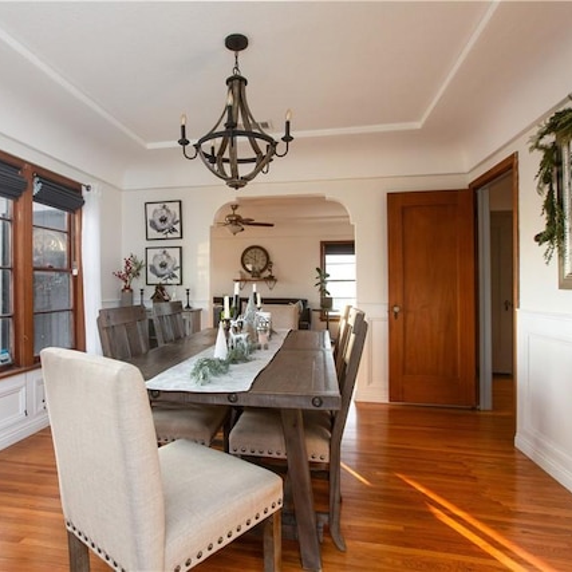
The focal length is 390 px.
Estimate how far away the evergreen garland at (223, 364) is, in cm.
183.5
